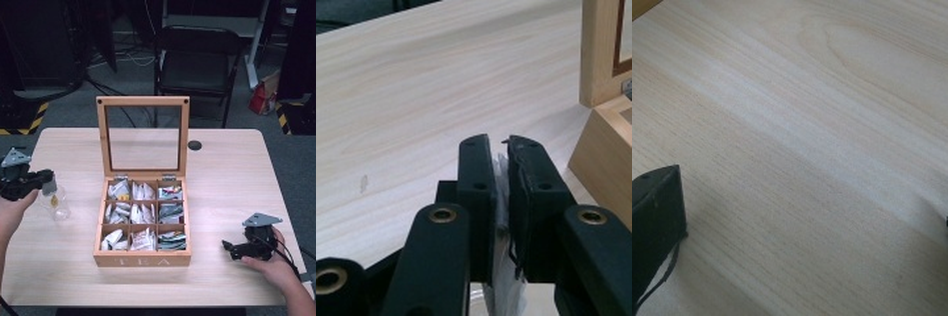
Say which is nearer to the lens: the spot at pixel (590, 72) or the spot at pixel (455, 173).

spot at pixel (590, 72)

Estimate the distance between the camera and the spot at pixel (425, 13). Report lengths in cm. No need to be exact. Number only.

42

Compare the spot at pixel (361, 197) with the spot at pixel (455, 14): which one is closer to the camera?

spot at pixel (361, 197)

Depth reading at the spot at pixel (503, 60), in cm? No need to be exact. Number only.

37

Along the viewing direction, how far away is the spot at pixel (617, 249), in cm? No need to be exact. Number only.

6

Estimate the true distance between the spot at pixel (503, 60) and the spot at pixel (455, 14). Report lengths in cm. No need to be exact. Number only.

10

